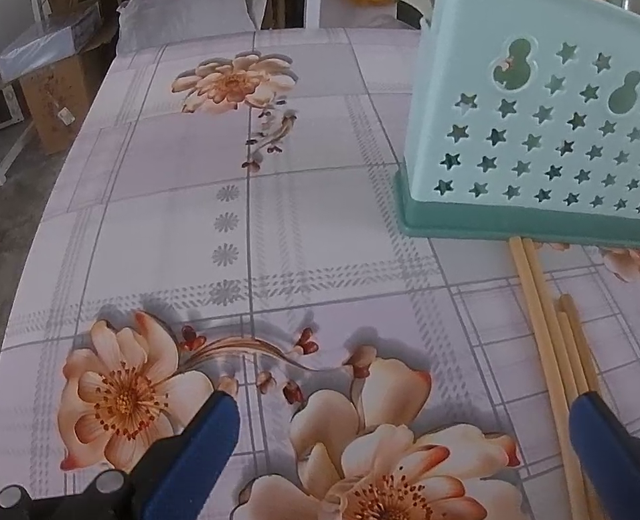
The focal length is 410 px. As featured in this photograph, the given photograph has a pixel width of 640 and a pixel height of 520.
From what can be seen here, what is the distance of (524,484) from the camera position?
0.131m

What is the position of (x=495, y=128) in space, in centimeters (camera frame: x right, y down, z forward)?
(7.6, -6.0, 16.5)

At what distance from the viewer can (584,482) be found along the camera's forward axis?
0.127m

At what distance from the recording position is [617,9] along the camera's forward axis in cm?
10.8

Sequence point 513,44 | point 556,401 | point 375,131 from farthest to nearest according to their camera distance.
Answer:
point 375,131
point 556,401
point 513,44

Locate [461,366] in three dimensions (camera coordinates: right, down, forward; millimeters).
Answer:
(61, 47, 168)

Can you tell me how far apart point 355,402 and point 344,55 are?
0.329 meters

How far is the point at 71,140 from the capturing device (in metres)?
1.126

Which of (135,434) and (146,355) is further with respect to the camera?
(146,355)

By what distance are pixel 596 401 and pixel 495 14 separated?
13.6 centimetres

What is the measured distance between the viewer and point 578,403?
0.090 meters

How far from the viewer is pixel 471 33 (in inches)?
5.18

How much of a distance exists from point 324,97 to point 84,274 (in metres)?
0.222

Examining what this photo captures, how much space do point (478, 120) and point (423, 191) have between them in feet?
0.154

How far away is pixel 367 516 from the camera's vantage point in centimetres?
12.9

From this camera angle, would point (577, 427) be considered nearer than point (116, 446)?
Yes

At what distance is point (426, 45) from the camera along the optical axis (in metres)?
0.162

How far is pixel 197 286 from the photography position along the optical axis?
200mm

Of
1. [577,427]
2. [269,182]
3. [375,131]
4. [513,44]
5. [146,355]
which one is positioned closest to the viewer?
[577,427]

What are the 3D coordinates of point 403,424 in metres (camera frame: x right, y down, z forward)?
(0.032, 0.066, 0.153)

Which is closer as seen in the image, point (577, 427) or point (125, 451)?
point (577, 427)

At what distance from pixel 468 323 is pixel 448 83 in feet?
0.358

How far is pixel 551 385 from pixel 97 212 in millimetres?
277
